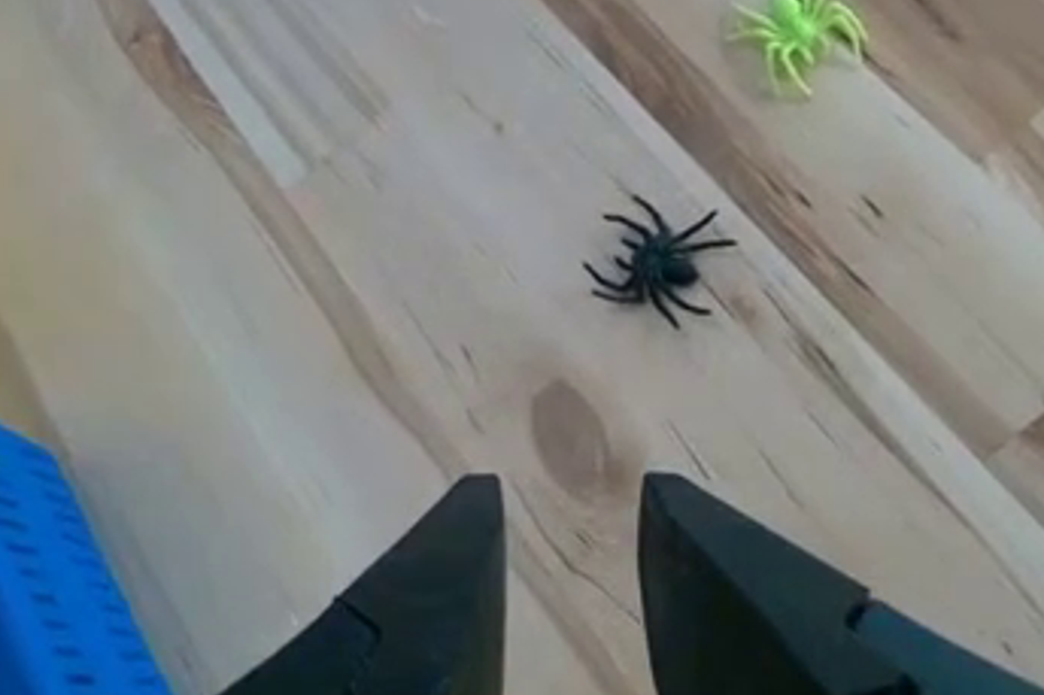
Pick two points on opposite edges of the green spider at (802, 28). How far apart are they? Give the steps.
True size: about 2.2 cm
Edge pixels: (766, 56), (839, 1)
Size in pixels = sqrt((839 - 766)^2 + (56 - 1)^2) = 91 px
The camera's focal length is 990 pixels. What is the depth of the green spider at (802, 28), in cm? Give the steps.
Depth = focal length * true size / size in pixels = 990 * 2.2 / 91 = 23.9 cm
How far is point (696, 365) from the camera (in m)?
0.229
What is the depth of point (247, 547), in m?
0.256
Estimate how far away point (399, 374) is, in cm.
25.3
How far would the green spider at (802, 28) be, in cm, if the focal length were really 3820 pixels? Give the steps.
Depth = focal length * true size / size in pixels = 3820 * 2.2 / 91 = 92.4 cm
